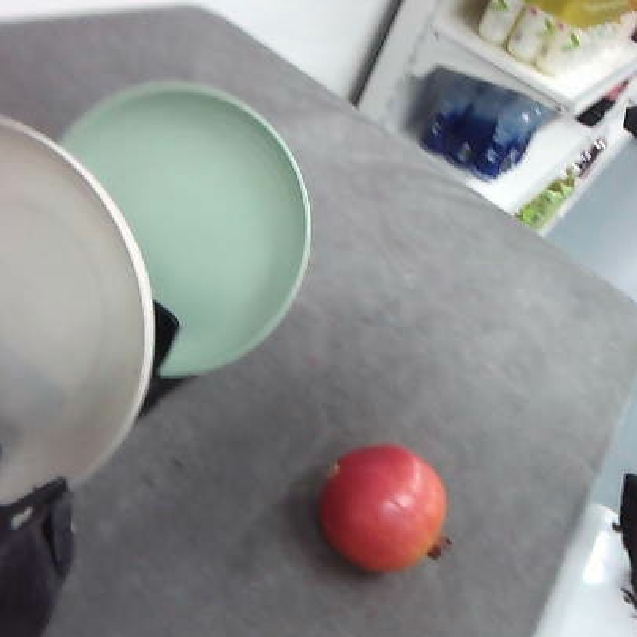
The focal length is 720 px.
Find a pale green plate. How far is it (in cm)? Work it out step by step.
Location: (198, 173)
Endpoints: (150, 85), (260, 342)
Size in the image = √((260 - 150)² + (342 - 85)²) = 280 px
Physical size ≈ 19.7 cm
Distance = focal length × physical size / size in the image = 720 × 19.7 / 280 = 50.7 cm
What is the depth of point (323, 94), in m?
1.016
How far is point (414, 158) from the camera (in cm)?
97.9
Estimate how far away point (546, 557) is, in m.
0.549
